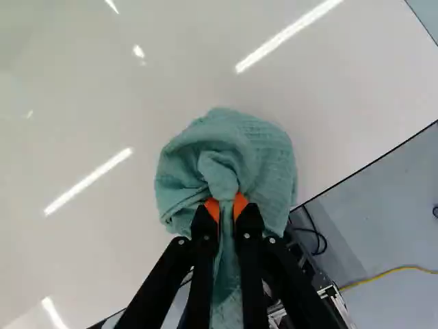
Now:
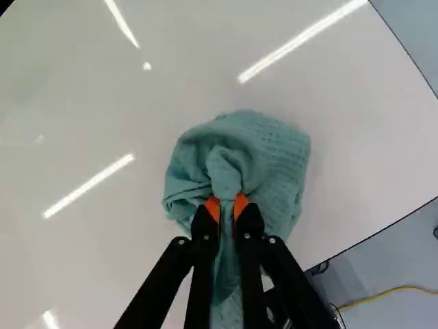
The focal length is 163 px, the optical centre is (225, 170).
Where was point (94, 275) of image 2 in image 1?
[81, 228]
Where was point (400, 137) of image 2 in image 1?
[385, 65]
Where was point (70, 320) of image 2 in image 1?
[58, 278]
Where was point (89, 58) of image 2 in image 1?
[72, 9]
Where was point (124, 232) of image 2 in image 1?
[109, 181]
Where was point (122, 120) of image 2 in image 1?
[103, 66]
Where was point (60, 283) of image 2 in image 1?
[48, 240]
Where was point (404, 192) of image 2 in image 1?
[392, 122]
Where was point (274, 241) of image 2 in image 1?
on the gripper
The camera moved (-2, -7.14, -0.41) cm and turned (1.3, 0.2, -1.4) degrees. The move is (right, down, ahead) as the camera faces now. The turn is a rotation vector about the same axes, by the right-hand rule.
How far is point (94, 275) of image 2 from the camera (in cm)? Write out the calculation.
In image 1: (81, 228)
Lens distortion: small
Corrected for the turn = (81, 228) rotated by (-1.3, -0.2, 1.4) degrees = (77, 229)
Shift in y = 229 − 275 = -46 px
Pixels from centre = 229 − 170 = 59 px
Depth = (focal length × move down − pixels from centre × move ahead) / shift = (163 × (-7.14) − 59 × (-0.41)) / (-46) = (-1163.82 − (-24.19)) / (-46) = -1139.63 / (-46) = 24.8 cm
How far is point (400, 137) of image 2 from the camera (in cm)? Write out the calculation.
In image 1: (385, 65)
Lens distortion: too large to triangulate
Depth ≈ 18.4 cm
